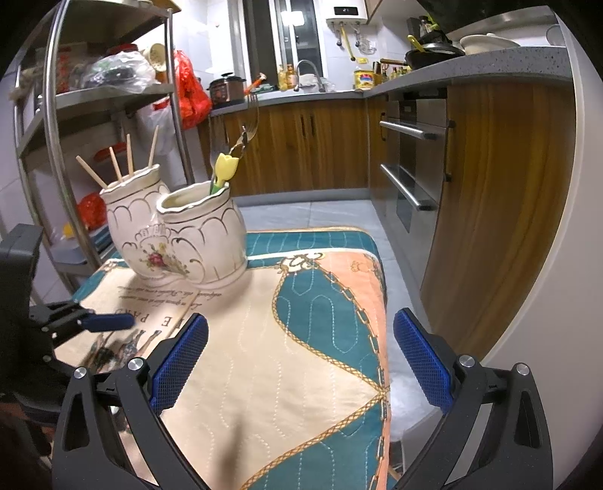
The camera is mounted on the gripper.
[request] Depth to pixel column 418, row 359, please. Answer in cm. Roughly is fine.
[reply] 8
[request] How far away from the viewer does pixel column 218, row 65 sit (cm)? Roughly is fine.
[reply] 144
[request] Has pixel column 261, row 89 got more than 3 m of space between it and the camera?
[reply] No.
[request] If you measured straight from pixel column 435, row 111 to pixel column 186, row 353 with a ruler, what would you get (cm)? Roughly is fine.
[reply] 67
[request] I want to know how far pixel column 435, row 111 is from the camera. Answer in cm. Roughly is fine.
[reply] 45
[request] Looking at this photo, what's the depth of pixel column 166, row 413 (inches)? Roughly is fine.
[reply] 5
